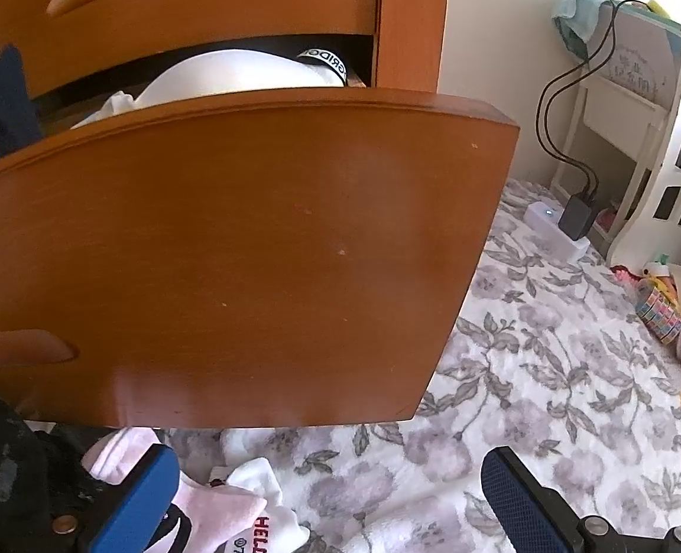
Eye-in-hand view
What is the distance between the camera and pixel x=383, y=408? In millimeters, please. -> 156
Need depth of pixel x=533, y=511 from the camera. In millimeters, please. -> 65
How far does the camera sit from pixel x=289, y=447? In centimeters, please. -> 26.4
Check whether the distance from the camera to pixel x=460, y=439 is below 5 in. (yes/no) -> no
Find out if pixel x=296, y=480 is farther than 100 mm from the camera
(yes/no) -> yes
